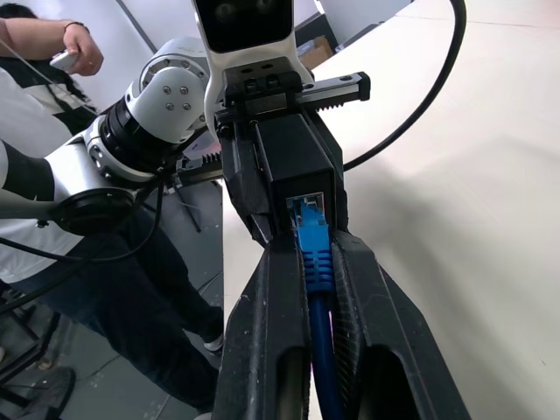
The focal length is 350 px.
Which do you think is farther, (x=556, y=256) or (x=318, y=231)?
(x=556, y=256)

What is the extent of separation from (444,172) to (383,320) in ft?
0.778

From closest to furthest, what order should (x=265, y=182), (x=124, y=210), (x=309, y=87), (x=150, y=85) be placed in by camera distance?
(x=265, y=182) < (x=309, y=87) < (x=150, y=85) < (x=124, y=210)

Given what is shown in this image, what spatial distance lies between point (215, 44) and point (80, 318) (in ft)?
2.441

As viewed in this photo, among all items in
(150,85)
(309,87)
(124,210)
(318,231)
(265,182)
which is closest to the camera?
(318,231)

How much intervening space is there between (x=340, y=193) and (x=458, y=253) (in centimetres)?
14.4

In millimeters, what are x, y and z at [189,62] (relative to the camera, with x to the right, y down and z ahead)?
(-54, -93, 217)

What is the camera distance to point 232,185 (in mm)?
120

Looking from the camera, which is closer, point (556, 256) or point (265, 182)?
point (265, 182)

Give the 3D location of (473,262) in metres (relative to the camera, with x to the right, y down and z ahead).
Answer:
(0.118, 0.031, 0.203)

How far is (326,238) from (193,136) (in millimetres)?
194

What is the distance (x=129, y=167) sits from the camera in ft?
0.883

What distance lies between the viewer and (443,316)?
189 millimetres

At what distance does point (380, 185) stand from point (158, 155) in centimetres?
18.2

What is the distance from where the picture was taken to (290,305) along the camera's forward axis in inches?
2.61

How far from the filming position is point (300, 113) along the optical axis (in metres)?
0.148

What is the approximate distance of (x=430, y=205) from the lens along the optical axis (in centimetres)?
25.0

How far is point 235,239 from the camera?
307mm

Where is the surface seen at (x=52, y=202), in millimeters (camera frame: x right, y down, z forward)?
(-177, -6, 271)

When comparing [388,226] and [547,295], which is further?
[388,226]

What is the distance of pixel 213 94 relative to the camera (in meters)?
0.159

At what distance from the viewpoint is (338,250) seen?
81 mm
